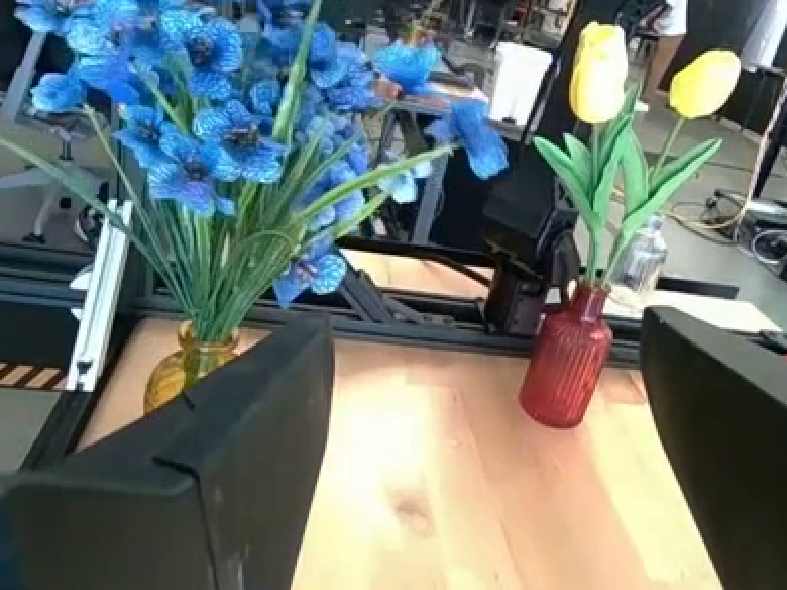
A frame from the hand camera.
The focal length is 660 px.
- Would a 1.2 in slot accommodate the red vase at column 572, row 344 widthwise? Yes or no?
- no
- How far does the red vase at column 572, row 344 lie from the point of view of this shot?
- Roughly 53.5 cm from the viewpoint.
